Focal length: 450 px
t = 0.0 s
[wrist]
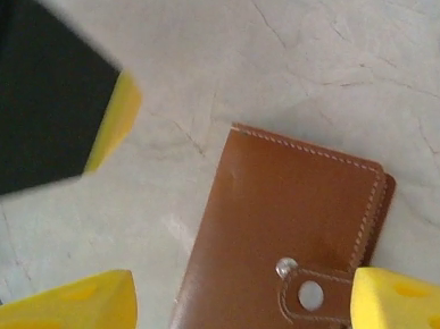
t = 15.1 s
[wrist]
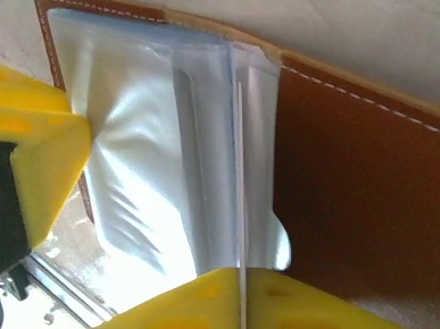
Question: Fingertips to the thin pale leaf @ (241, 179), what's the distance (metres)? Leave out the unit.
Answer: 0.028

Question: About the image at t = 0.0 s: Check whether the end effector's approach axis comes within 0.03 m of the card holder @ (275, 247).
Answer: nope

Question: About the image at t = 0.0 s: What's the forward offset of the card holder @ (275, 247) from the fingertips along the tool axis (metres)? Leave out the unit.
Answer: 0.077

